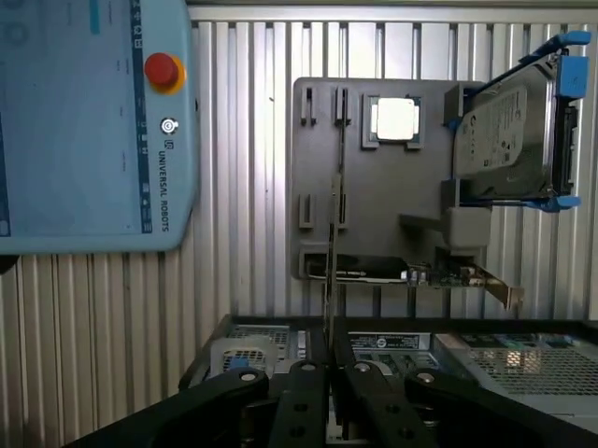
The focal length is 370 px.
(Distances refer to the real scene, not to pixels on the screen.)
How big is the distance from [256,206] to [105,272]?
0.605ft

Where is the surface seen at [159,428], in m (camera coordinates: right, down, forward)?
(-0.029, 0.042, 0.076)

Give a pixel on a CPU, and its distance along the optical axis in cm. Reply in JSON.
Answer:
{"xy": [393, 119], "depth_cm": 37.9}

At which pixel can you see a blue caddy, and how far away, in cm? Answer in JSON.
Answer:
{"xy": [509, 130], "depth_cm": 29.0}

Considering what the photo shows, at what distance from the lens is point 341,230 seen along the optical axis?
0.397 metres

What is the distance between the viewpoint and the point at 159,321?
1.347 ft

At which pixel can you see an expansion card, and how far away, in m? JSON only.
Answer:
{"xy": [452, 276], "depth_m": 0.343}

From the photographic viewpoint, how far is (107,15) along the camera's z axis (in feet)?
1.166

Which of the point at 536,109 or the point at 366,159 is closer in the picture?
the point at 536,109

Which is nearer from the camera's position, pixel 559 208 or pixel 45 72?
pixel 559 208

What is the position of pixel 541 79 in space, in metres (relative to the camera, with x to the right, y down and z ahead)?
(0.170, -0.104, 0.254)

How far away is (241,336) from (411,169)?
25.1 cm

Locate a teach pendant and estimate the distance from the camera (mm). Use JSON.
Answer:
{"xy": [93, 121], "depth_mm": 365}

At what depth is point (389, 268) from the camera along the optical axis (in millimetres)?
332

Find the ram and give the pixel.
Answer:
(332,242)

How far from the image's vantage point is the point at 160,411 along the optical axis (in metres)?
0.083

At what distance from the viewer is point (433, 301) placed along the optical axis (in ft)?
1.352

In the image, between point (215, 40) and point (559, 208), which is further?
point (215, 40)

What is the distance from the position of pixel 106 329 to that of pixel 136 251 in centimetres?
11.1

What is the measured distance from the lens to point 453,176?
387mm

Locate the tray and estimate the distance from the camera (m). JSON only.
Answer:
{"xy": [374, 224], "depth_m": 0.398}

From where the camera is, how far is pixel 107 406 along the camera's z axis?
415 mm

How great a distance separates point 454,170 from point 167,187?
0.971 feet
